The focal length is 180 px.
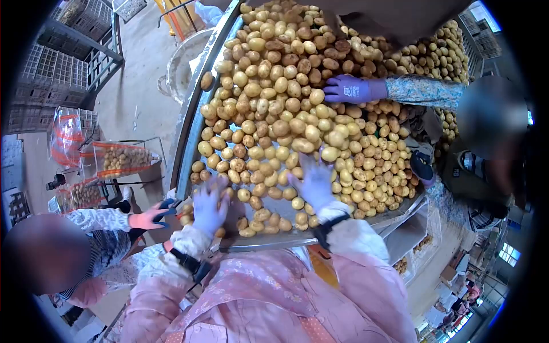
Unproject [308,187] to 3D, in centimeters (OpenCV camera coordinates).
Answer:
(11.0, 5.2, 47.8)

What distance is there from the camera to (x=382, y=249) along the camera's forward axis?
0.913ft

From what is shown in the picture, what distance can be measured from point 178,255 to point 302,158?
0.41 metres

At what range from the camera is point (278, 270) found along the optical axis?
321 mm

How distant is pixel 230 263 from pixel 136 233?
29.28 inches

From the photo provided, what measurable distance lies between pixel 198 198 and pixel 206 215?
0.175 feet

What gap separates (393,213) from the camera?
519 millimetres

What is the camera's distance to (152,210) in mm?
486

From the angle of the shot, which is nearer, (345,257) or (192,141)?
(345,257)

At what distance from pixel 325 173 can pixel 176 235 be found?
436mm

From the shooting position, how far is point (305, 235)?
0.51 m

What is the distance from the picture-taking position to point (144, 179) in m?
1.16

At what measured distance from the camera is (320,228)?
42.0 cm

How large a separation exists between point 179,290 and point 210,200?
24.1 centimetres

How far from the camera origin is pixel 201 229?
0.39m

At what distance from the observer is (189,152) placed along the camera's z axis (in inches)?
19.57

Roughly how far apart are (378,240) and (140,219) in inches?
26.72

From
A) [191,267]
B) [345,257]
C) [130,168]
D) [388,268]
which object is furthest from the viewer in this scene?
[130,168]

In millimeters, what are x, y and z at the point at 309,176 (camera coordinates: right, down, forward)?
(110, 22, 479)

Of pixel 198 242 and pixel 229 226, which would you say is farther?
pixel 229 226

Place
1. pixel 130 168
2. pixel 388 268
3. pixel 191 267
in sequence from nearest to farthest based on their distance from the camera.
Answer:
1. pixel 388 268
2. pixel 191 267
3. pixel 130 168

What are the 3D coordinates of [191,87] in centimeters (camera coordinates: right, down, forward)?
(-22.4, -23.3, 43.0)

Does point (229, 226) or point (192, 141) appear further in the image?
point (229, 226)
